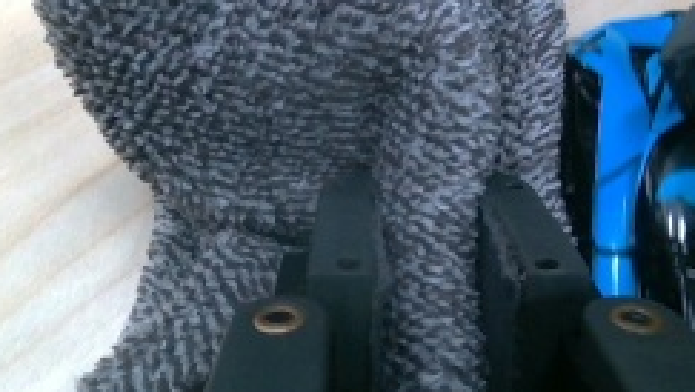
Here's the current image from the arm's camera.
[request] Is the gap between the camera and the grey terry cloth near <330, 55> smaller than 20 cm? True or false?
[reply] True
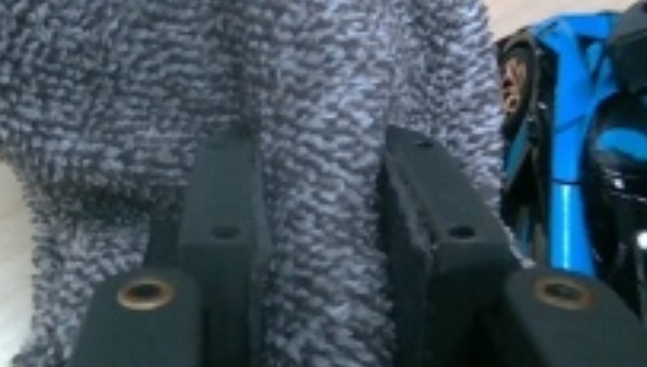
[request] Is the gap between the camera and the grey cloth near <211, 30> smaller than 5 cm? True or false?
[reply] False
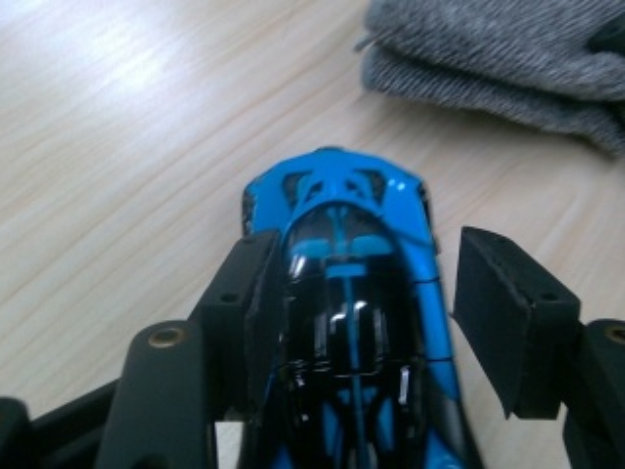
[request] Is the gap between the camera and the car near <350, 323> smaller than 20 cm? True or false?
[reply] True
